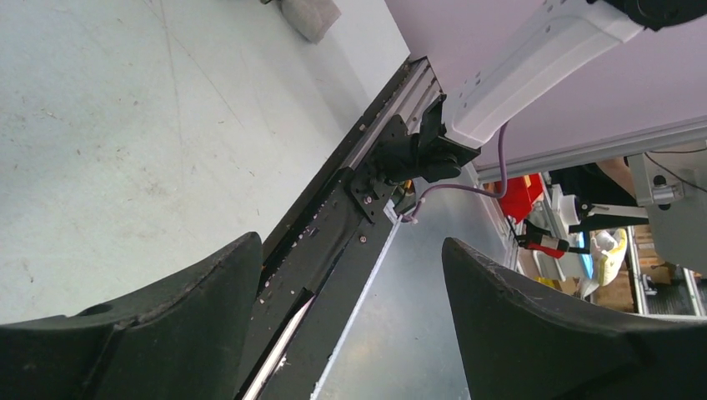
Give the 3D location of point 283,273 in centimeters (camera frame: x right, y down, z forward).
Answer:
(-7.6, 7.6, 37.4)

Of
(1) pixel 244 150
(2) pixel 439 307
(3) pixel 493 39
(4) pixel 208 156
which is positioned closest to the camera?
(4) pixel 208 156

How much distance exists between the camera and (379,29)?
61.3 centimetres

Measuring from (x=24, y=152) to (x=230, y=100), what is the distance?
17.2 cm

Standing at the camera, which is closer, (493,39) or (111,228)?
(111,228)

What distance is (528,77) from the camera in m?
0.329

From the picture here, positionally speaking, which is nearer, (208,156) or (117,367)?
(117,367)

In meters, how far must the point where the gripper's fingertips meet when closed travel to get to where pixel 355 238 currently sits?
0.320

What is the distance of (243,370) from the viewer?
324mm

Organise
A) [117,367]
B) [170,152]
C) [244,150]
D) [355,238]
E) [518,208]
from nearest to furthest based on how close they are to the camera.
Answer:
[117,367] → [170,152] → [244,150] → [355,238] → [518,208]

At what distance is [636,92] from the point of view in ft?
2.091

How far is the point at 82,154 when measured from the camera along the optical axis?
0.258 m

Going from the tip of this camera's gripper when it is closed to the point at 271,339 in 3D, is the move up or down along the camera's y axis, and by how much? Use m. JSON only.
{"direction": "down", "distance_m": 0.119}

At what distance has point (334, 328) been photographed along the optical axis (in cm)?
41.2

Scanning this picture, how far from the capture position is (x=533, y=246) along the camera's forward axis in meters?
1.012

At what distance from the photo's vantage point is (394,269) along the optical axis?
0.524 meters

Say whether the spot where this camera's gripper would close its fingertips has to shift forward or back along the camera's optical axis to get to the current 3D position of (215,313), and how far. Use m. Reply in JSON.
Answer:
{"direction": "back", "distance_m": 0.050}

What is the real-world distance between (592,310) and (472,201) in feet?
2.458

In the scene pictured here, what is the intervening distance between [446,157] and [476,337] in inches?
13.86

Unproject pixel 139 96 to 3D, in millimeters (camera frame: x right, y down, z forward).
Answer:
(-179, -87, 295)

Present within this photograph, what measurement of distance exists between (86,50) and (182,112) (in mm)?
79

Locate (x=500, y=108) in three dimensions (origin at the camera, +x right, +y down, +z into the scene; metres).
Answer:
(0.150, -0.096, 0.369)

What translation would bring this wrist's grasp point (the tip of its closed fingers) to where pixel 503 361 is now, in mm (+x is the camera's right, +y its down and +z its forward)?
(38, 22, -60)

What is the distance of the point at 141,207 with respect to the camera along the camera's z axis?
0.283 m

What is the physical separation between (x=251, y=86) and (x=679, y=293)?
4.555m

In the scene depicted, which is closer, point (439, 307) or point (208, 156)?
point (208, 156)

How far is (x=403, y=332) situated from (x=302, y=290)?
0.202 metres
